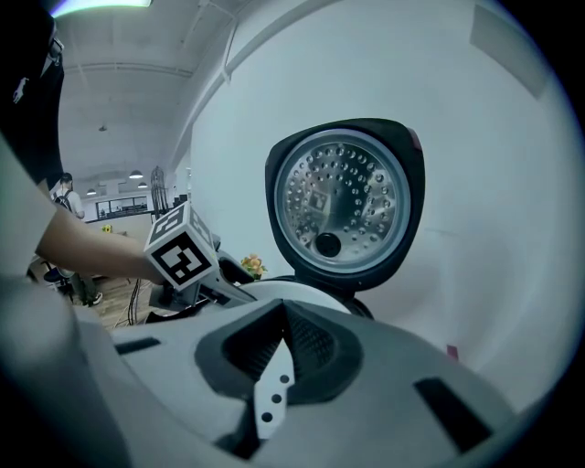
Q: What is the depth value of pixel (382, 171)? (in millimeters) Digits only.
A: 150
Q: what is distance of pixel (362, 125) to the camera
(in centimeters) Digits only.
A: 13.9
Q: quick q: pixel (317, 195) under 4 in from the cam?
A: No
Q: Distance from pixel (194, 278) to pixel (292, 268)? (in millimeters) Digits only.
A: 434
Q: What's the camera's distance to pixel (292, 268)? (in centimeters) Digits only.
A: 54.7
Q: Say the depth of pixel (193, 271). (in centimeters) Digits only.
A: 14.0
